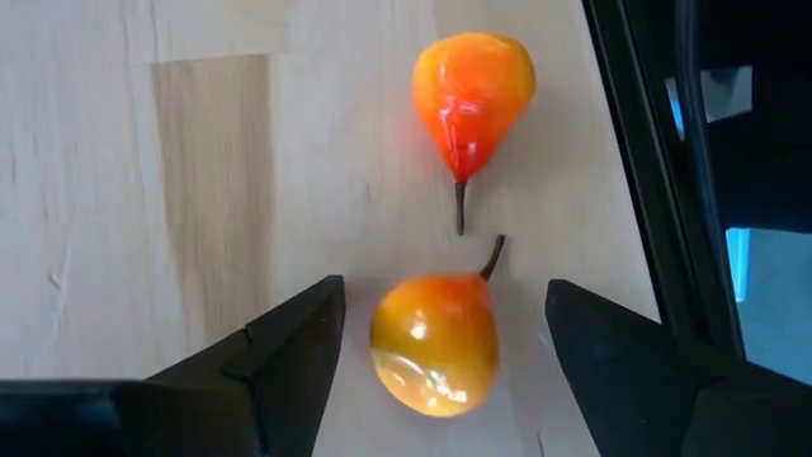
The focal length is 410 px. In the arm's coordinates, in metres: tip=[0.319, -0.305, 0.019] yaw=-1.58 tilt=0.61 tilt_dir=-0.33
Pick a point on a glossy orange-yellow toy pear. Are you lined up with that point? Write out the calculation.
Glossy orange-yellow toy pear: pixel (435, 343)
Where the gripper would land if lowered straight down: (446, 303)
Offset right in the image ≈ -0.007 m
Offset up in the image ≈ -0.010 m
Image right, in the arm's axes = (cos(yaw), sin(yaw)) = (cos(-1.58), sin(-1.58)) = (-0.009, -1.000)
Image up, in the arm's axes = (-sin(yaw), cos(yaw)) = (1.000, -0.009)
Move = offset right × image right + offset up × image up = -0.007 × (-0.009, -1.000) + (-0.010) × (1.000, -0.009) = (-0.010, 0.007) m
New position = tip + move = (0.319, -0.305) + (-0.010, 0.007) = (0.309, -0.298) m
Length of the move = √((-0.010)² + 0.007²) = 0.012 m
Lined up (within 0.02 m)? 0.012 < 0.02, so yes
